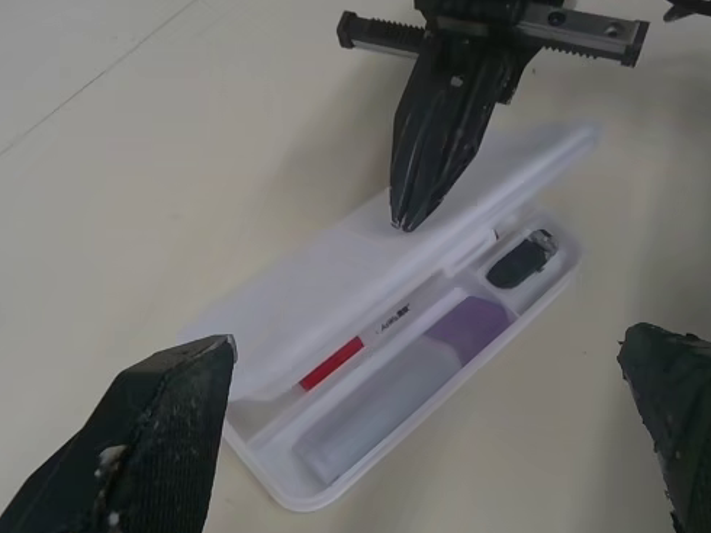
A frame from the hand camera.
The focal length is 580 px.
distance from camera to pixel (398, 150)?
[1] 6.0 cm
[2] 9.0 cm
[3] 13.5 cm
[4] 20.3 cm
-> 4
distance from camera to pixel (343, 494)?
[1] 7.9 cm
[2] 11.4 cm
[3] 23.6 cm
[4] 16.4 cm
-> 3
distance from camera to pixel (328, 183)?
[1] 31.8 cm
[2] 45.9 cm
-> 1
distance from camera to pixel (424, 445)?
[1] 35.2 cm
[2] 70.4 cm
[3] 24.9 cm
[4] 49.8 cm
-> 3
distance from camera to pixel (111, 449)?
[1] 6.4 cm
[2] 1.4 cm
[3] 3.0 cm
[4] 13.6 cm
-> 1
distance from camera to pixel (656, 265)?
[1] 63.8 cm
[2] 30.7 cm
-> 2
